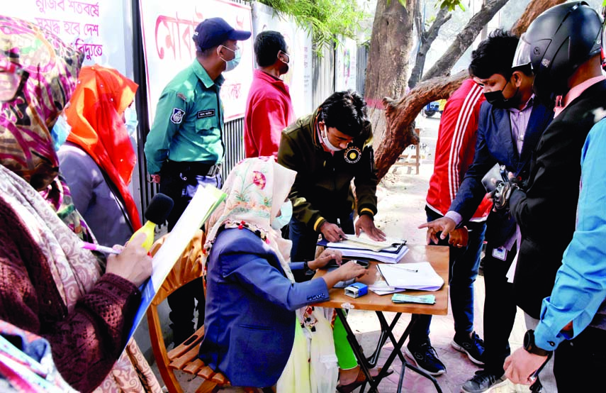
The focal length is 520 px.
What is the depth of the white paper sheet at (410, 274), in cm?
247.5
